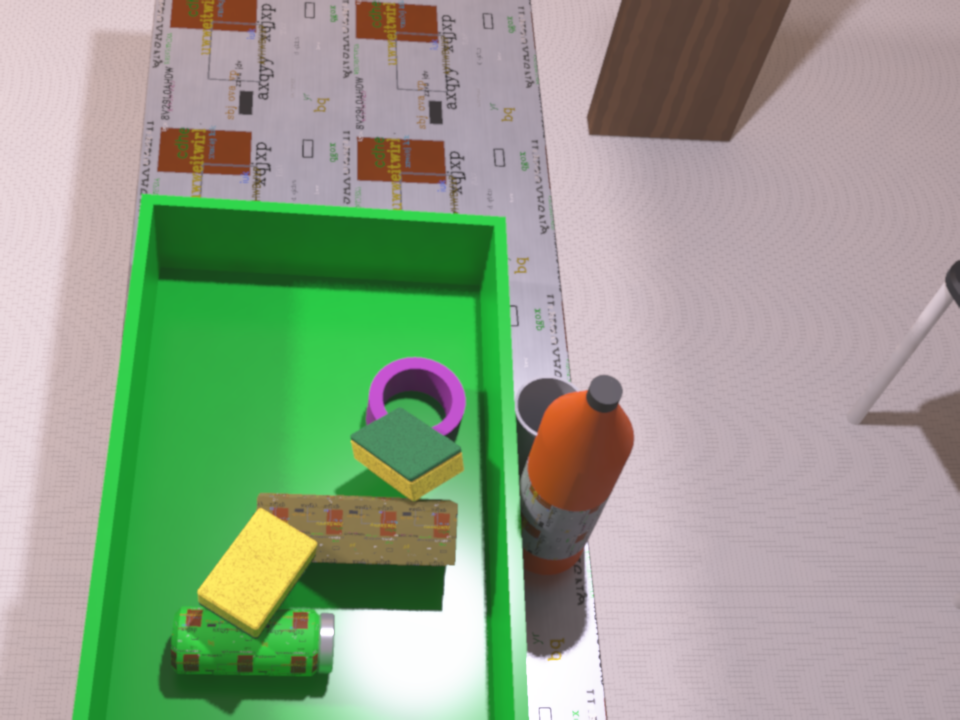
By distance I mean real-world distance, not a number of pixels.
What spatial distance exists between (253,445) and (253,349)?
0.401 ft

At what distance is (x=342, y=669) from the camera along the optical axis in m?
1.340

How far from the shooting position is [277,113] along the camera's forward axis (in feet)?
5.616

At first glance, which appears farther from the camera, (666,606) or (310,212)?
(666,606)

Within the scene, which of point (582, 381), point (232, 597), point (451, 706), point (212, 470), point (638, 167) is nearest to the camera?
point (232, 597)

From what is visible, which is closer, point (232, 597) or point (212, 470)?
point (232, 597)

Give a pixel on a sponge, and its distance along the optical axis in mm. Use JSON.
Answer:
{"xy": [257, 573], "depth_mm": 1263}

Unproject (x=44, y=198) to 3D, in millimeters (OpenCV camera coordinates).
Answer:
(-811, -301, 2520)

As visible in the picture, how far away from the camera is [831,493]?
2.416m

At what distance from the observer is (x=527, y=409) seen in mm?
1460

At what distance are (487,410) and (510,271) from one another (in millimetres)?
214

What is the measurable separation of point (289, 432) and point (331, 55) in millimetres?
568

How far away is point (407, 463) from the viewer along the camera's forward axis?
1.340 metres

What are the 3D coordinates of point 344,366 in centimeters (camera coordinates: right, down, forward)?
(-15.3, 0.7, 152.5)

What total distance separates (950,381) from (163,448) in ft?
5.523

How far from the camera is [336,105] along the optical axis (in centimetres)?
173.2

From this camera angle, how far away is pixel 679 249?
8.739 feet

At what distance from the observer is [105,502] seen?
1.274m
